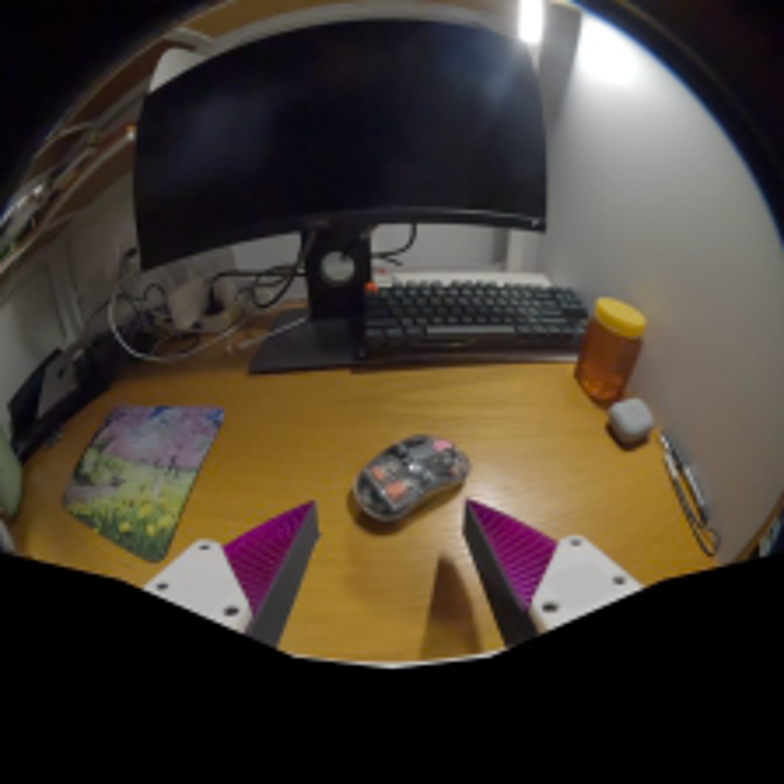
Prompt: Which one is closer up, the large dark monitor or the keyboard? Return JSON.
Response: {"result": "large dark monitor"}

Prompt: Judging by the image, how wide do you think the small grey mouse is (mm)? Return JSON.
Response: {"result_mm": 52}

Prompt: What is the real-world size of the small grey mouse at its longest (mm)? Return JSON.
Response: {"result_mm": 89}

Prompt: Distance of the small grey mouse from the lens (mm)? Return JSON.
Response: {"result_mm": 234}

